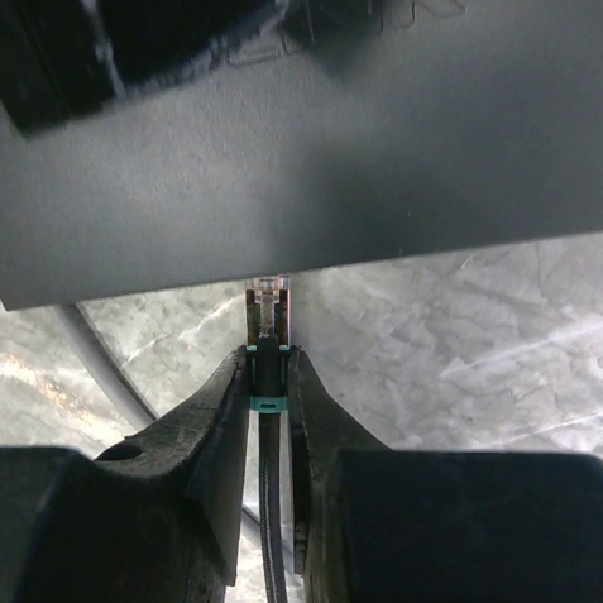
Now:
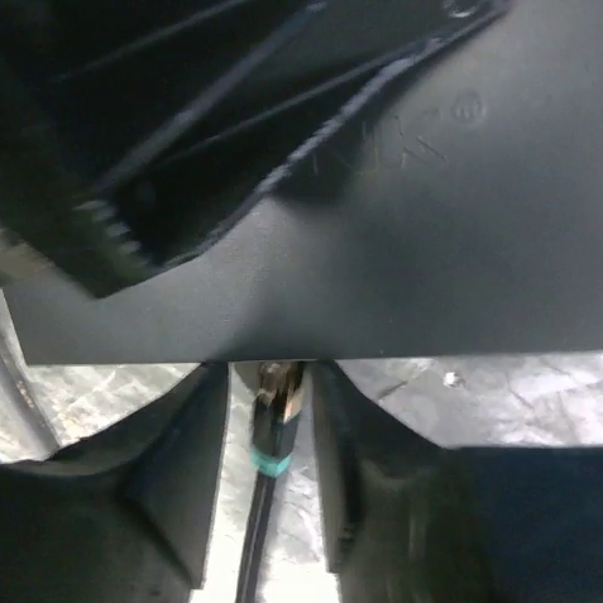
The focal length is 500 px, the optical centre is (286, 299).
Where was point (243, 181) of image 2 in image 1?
moved
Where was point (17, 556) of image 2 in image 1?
on the gripper
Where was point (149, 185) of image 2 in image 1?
moved
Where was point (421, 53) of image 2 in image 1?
out of view
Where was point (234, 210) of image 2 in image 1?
moved
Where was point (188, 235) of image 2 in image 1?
moved
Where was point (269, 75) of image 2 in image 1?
out of view
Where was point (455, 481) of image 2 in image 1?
on the gripper
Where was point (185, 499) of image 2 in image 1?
on the gripper
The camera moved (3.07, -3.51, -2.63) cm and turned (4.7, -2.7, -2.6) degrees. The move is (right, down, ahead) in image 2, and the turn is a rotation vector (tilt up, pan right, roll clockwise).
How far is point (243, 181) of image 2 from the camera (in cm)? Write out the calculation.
Same point in image 1: it moved, so can't triangulate
Estimated depth ≈ 7.5 cm
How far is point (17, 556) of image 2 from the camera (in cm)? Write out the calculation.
Same point in image 1: it moves with the camera, so can't triangulate
Estimated depth ≈ 3.9 cm
